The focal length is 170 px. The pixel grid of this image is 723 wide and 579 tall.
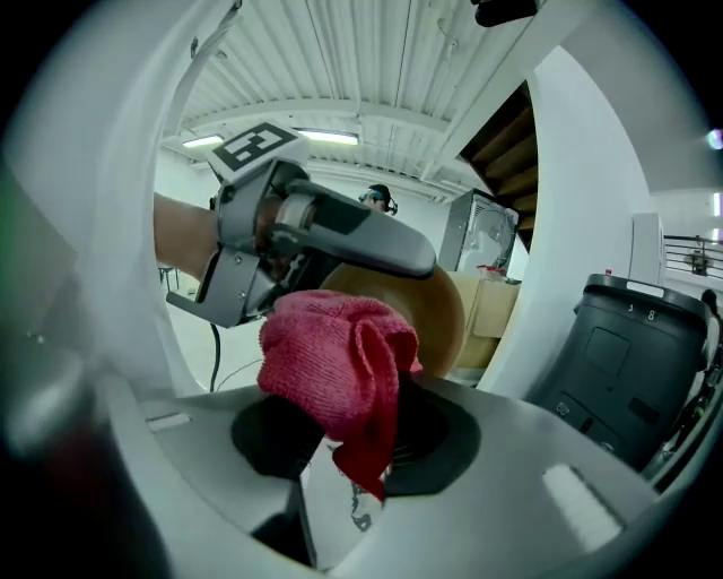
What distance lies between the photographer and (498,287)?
2.178ft

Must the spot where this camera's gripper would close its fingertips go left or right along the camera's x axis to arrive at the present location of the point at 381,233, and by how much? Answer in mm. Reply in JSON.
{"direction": "right", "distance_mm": 19}

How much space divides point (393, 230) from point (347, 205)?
31mm

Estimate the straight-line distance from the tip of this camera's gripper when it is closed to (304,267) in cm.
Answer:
9.7

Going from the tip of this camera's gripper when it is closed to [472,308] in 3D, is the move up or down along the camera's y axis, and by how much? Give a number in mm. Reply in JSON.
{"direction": "down", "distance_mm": 51}

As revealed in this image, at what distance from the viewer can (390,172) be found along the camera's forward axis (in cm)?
292.7

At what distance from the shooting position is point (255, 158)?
0.087 m

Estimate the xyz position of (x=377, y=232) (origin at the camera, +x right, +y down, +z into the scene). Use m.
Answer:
(0.010, -0.031, 0.094)

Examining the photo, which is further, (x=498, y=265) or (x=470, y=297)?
(x=498, y=265)

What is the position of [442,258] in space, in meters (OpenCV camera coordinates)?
(0.899, -0.306, 1.761)

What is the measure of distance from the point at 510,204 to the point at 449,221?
1.142m

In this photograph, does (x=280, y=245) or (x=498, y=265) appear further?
(x=498, y=265)

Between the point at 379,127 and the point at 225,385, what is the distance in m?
3.415

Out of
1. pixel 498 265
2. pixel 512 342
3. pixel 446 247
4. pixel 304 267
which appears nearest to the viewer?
pixel 304 267

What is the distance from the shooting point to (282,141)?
0.305 ft

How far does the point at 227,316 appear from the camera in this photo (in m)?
0.093

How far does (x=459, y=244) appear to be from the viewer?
4.708 feet

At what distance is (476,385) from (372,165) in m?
3.754

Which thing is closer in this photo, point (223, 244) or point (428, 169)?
point (223, 244)

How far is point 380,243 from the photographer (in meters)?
0.094

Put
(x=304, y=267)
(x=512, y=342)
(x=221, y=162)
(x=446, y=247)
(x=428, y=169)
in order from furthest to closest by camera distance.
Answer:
(x=428, y=169) → (x=446, y=247) → (x=512, y=342) → (x=304, y=267) → (x=221, y=162)

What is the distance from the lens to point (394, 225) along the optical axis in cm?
9.6

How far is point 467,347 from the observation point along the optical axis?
0.745 m

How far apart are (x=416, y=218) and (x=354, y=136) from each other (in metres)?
1.918

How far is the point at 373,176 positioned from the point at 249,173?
132.97 inches

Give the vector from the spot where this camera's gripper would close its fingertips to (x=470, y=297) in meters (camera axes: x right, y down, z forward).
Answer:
(0.541, 0.004, 0.639)

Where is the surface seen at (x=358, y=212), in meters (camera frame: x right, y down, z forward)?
(-0.001, -0.043, 0.094)
